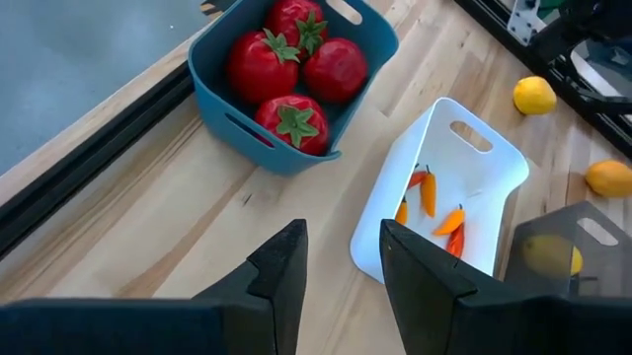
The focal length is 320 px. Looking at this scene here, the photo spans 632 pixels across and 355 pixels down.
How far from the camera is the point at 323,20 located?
0.335 meters

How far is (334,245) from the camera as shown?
0.321 metres

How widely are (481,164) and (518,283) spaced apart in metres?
0.145

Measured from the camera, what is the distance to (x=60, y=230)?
23.8cm

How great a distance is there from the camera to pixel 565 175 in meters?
0.523

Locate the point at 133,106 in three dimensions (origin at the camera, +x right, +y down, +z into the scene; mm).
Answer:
(-160, -65, 275)

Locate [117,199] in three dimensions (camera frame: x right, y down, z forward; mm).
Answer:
(-164, 16, 259)

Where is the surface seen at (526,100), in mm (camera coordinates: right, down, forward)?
(335, -129, 509)

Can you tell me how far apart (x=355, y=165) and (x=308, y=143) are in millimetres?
103

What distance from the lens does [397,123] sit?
16.22 inches

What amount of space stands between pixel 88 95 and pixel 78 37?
24.7cm

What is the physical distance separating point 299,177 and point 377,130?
0.414 ft

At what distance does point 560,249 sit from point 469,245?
0.093 metres

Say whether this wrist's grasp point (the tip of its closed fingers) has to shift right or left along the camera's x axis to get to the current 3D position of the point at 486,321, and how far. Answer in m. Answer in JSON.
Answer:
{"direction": "right", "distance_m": 0.017}

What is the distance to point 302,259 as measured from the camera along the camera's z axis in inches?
3.44

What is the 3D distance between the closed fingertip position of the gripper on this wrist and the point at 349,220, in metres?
0.230

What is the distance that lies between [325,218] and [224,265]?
0.354 feet

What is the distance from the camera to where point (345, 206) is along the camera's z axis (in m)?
0.341

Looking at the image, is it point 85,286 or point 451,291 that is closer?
point 451,291

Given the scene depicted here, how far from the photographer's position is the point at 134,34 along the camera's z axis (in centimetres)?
128.8

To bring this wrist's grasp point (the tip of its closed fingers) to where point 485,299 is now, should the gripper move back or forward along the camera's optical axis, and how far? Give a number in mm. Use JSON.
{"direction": "back", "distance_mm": 53}

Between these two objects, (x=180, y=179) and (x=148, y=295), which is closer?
(x=148, y=295)

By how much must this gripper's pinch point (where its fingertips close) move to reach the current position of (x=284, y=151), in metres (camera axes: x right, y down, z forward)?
(-0.037, -0.042, 0.146)

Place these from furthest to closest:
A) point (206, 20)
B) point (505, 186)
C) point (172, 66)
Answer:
point (206, 20), point (505, 186), point (172, 66)

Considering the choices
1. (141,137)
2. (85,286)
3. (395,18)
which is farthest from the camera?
(395,18)

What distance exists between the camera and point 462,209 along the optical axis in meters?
0.395
